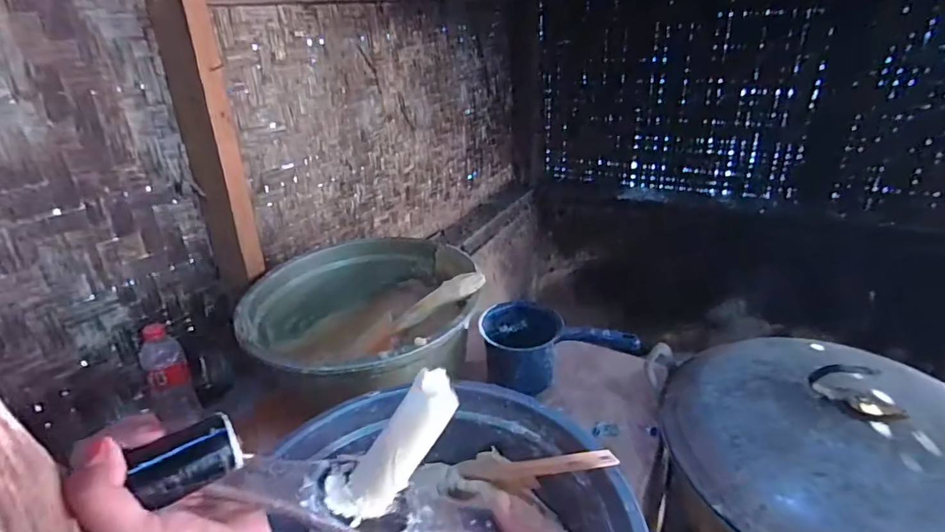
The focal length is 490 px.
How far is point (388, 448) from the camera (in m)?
0.323
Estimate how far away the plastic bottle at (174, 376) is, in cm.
88.5
